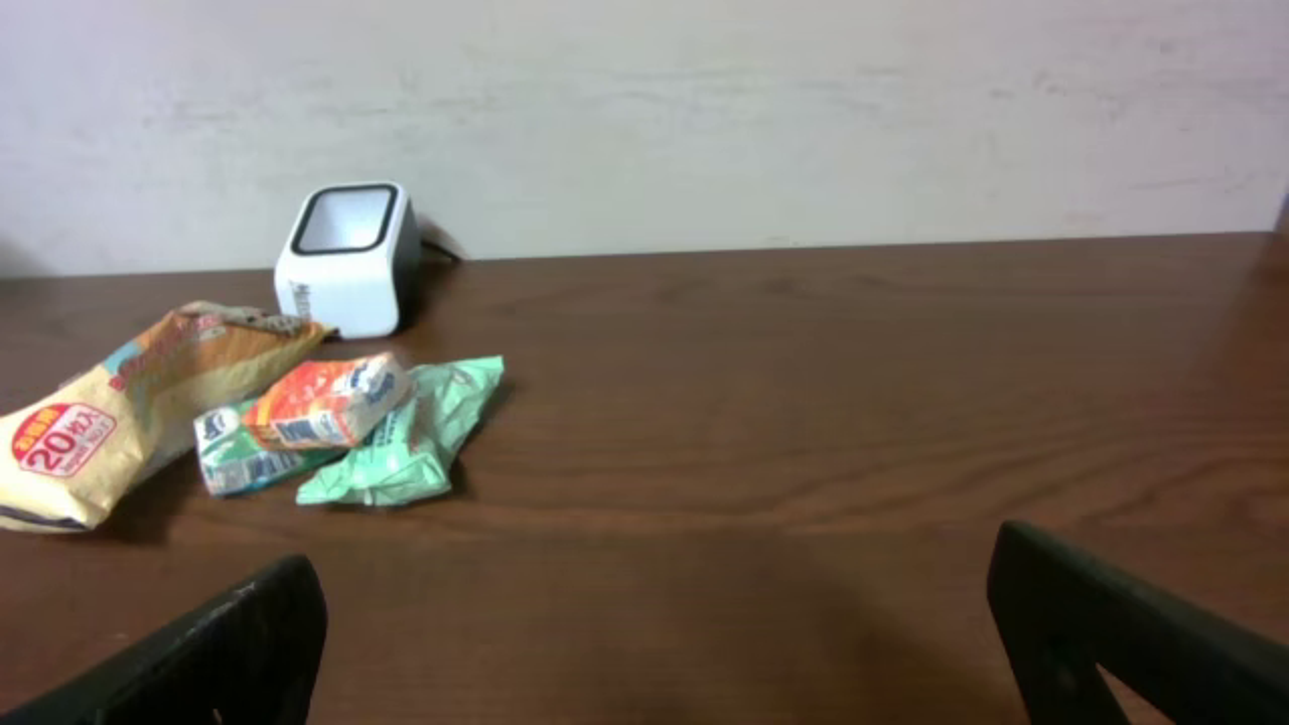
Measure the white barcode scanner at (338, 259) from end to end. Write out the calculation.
Actual size: about 10.3 cm
Edges: (278, 259), (419, 259)
Apparent size = 419 - 278 = 141 px
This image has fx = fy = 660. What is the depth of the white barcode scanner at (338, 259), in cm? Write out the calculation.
Depth = focal length * actual size / apparent size = 660 * 10.3 / 141 = 48.2 cm
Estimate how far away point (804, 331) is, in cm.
47.4
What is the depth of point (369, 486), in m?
0.32
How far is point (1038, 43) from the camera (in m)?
0.51
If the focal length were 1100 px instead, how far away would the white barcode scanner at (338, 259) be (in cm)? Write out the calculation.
Depth = focal length * actual size / apparent size = 1100 * 10.3 / 141 = 80.4 cm
